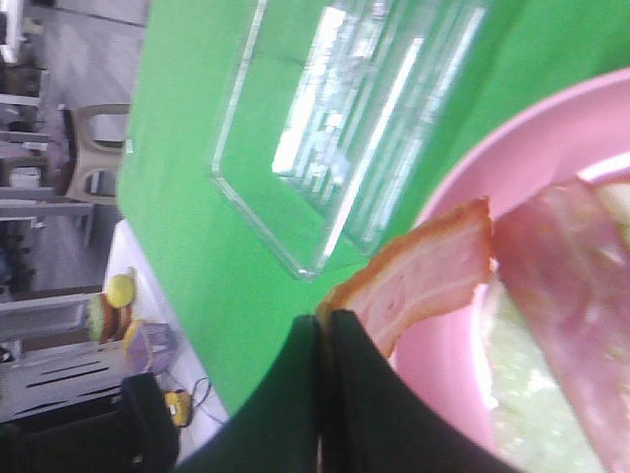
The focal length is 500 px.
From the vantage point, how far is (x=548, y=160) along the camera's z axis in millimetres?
194

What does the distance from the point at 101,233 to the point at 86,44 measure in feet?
4.015

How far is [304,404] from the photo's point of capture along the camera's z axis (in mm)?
80

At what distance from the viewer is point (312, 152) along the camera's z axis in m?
0.322

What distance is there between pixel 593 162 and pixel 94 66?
3.435m

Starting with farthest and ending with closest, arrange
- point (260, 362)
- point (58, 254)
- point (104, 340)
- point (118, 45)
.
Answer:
1. point (58, 254)
2. point (118, 45)
3. point (104, 340)
4. point (260, 362)

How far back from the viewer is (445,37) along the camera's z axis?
0.788ft

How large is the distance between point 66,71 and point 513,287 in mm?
4145

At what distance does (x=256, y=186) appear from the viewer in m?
0.360

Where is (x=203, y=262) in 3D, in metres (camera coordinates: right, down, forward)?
(-0.101, 0.024, 0.457)

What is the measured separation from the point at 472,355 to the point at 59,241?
456.4cm

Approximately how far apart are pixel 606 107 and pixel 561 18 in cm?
5.0

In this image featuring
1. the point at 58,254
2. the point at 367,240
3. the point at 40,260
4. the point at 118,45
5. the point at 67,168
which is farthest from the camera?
the point at 40,260

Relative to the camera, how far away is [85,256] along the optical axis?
3.657 meters

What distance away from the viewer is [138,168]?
583mm

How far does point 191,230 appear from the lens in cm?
47.7

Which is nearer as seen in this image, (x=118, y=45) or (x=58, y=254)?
(x=118, y=45)

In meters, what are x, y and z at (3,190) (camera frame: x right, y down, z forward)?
(-2.033, -0.304, 3.317)

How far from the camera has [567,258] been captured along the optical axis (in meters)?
0.171

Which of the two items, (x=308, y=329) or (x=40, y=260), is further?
(x=40, y=260)

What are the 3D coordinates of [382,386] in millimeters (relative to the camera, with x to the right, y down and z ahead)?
(11, 25, 85)

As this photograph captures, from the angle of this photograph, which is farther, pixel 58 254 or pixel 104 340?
pixel 58 254

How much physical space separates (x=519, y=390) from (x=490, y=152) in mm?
90
